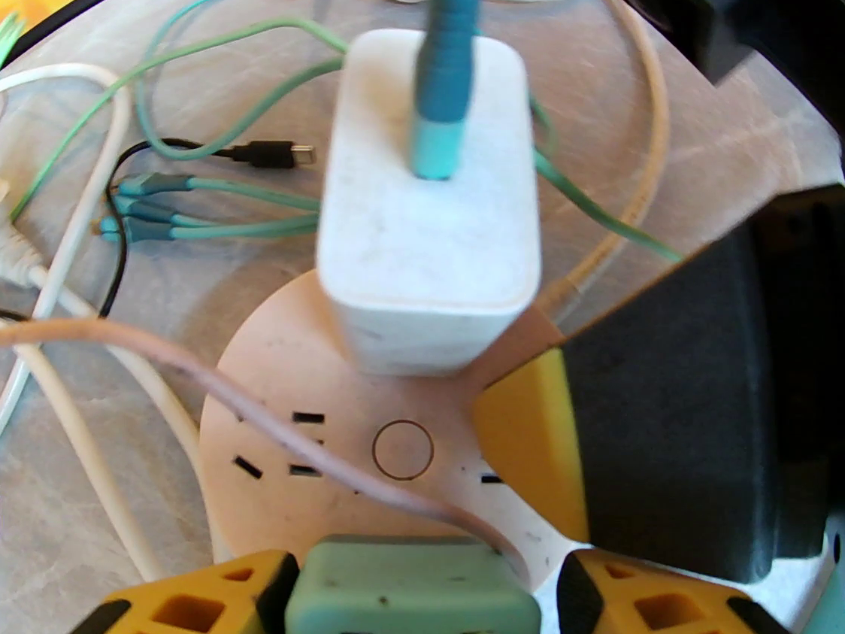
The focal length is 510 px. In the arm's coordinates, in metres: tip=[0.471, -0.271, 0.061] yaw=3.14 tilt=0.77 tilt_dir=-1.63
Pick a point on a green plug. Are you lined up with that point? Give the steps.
Green plug: pixel (401, 614)
Where the gripper would land if lowered straight down: (390, 548)
Gap right in the image ≈ 0.001 m
Gap up in the image ≈ -0.007 m
Image right, in the arm's axes = (cos(yaw), sin(yaw)) = (cos(3.14), sin(3.14)) = (-1.000, 0.002)
Image up, in the arm's axes = (-sin(yaw), cos(yaw)) = (-0.002, -1.000)
Move = gap right · image right + gap up · image up = 0.001 · (-1.000, 0.002) + (-0.007) · (-0.002, -1.000) = (-0.001, 0.007) m
New position = tip + move = (0.471, -0.271) + (-0.001, 0.007) = (0.470, -0.264) m
Length of the move = √((-0.001)² + 0.007²) = 0.007 m
Lined up (within 0.02 m)? 0.007 < 0.02, so yes
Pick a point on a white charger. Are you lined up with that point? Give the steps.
White charger: pixel (424, 231)
Where the gripper would land if lowered straight down: (390, 548)
Gap right in the image ≈ 0.004 m
Gap up in the image ≈ 0.048 m
Image right, in the arm's axes = (cos(yaw), sin(yaw)) = (cos(3.14), sin(3.14)) = (-1.000, 0.002)
Image up, in the arm's axes = (-sin(yaw), cos(yaw)) = (-0.002, -1.000)
Move = gap right · image right + gap up · image up = 0.004 · (-1.000, 0.002) + 0.048 · (-0.002, -1.000) = (-0.004, -0.048) m
New position = tip + move = (0.471, -0.271) + (-0.004, -0.048) = (0.467, -0.319) m
Length of the move = √((-0.004)² + (-0.048)²) = 0.048 m
Lined up (within 0.02 m)? 0.048 ≥ 0.02, so no
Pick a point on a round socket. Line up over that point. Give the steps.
Round socket: pixel (288, 463)
Where the gripper would land if lowered straight down: (390, 548)
Gap right in the image ≈ -0.023 m
Gap up in the image ≈ 0.017 m
Image right, in the arm's axes = (cos(yaw), sin(yaw)) = (cos(3.14), sin(3.14)) = (-1.000, 0.002)
Image up, in the arm's axes = (-sin(yaw), cos(yaw)) = (-0.002, -1.000)
Move = gap right · image right + gap up · image up = -0.023 · (-1.000, 0.002) + 0.017 · (-0.002, -1.000) = (0.023, -0.017) m
New position = tip + move = (0.471, -0.271) + (0.023, -0.017) = (0.494, -0.288) m
Length of the move = √(0.023² + (-0.017)²) = 0.029 m
Lined up to begin with (within 0.02 m)? 0.029 ≥ 0.02, so no
